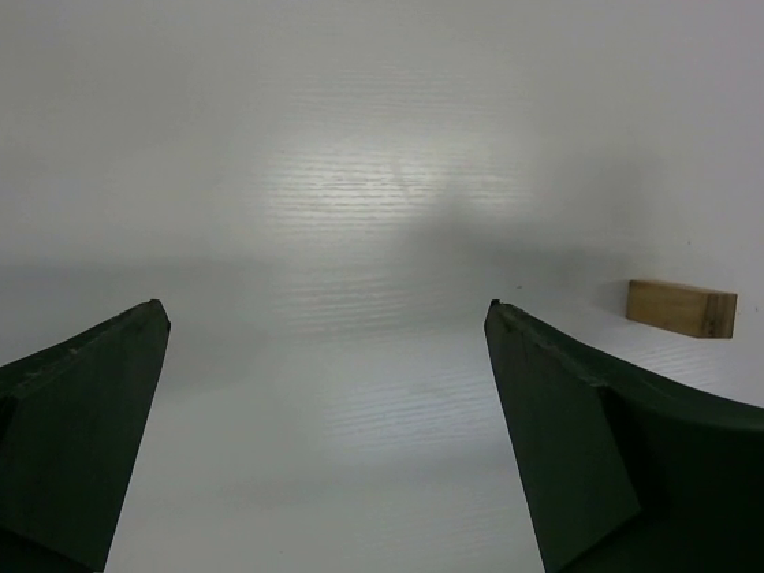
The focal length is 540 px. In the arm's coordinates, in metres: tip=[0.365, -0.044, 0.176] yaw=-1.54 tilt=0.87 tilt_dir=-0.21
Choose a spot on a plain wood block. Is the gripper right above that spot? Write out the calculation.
Plain wood block: pixel (693, 312)
Spot straight below the gripper: (256, 269)
Gap right in the picture ~ 0.267 m
Gap up in the picture ~ -0.032 m
Picture right, in the arm's axes = (cos(yaw), sin(yaw)) = (cos(-1.54), sin(-1.54)) = (0.031, -1.000)
Picture up, in the arm's axes = (-sin(yaw), cos(yaw)) = (1.000, 0.031)
Move = gap right * picture right + gap up * picture up = 0.267 * (0.031, -1.000) + (-0.032) * (1.000, 0.031) = (-0.024, -0.268) m
Goal = tip + move = (0.365, -0.044) + (-0.024, -0.268) = (0.341, -0.312) m
Length of the move = sqrt((-0.024)**2 + (-0.268)**2) = 0.269 m
Lined up (within 0.02 m)? 0.269 >= 0.02, so no
